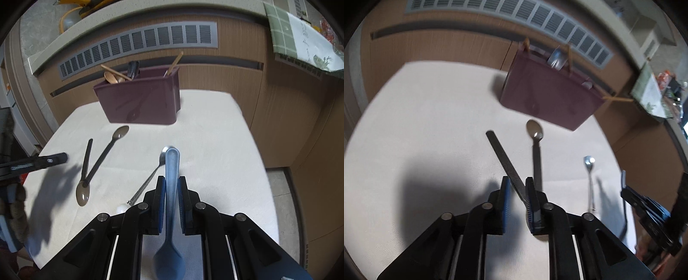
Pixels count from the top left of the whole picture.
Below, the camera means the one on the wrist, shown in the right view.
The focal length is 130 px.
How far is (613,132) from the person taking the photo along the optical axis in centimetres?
62.2

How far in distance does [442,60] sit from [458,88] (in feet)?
0.47

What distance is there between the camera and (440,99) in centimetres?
18.4

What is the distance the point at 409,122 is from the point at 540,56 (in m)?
0.25

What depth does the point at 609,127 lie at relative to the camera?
1.897 ft

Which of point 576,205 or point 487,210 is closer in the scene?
point 487,210

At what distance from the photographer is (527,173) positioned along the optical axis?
17.4 cm

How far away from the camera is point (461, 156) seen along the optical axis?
0.15 metres

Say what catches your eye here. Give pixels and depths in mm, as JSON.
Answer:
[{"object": "brown spoon", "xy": [504, 156], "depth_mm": 174}]

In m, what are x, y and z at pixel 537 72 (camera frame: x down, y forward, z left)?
(-0.106, 0.172, -0.032)

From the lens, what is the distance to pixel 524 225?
5.18 inches

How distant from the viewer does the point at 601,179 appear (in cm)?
23.0

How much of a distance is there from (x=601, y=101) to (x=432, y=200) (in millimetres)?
299

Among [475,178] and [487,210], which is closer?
[487,210]

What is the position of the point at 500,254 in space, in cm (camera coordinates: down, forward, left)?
(11.3, 10.2, 1.7)

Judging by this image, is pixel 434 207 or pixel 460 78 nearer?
pixel 434 207

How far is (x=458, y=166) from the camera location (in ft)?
0.47

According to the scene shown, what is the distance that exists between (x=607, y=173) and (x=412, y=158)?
366 millimetres
